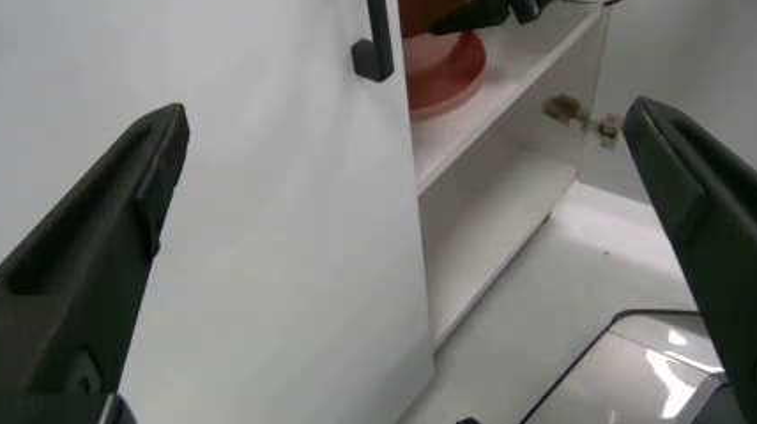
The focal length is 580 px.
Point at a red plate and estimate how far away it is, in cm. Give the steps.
Location: (444, 85)
Opposite edges: (435, 66), (464, 102)
Apparent size = sqrt((464 - 435)^2 + (102 - 66)^2) = 46 px
True size ≈ 4.7 cm
Depth = focal length * true size / apparent size = 580 * 4.7 / 46 = 59.3 cm
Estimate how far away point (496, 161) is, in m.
0.877
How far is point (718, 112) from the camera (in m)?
0.677
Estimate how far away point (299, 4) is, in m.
0.283
